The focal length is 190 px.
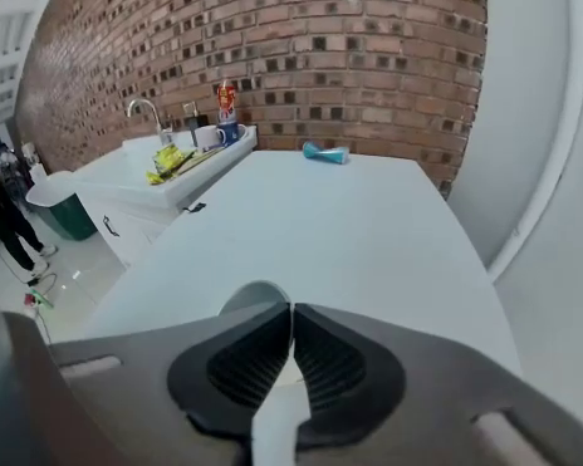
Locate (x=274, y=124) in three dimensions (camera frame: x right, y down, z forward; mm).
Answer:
(-69, -430, 684)

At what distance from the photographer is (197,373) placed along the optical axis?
0.168 ft

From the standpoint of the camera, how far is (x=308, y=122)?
2.116 ft

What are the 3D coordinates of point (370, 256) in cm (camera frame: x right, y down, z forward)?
(12.4, 4.0, 29.2)

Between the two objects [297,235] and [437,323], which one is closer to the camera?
[437,323]

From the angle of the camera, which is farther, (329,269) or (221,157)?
(221,157)

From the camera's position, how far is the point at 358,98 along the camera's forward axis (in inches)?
21.12

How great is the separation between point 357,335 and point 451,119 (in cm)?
79.7

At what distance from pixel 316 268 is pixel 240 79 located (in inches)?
29.31

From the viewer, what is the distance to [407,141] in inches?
23.02

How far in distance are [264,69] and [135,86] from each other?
31.34 inches

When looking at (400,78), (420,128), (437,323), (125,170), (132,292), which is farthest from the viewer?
(125,170)

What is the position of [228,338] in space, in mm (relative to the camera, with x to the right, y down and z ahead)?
(-26, 45, 74)

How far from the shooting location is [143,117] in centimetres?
79.5

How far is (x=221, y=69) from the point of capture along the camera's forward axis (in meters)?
0.566

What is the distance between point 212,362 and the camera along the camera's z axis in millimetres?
60

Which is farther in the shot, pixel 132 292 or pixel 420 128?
pixel 420 128

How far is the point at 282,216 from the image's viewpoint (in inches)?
14.92

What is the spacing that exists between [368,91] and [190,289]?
2.419 ft

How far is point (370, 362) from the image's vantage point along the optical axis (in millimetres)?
58

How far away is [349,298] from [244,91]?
78.4cm

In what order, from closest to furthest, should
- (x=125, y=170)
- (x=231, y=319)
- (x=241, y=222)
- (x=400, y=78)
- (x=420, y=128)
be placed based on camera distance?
(x=231, y=319) < (x=241, y=222) < (x=400, y=78) < (x=420, y=128) < (x=125, y=170)

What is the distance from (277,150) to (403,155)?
517 mm
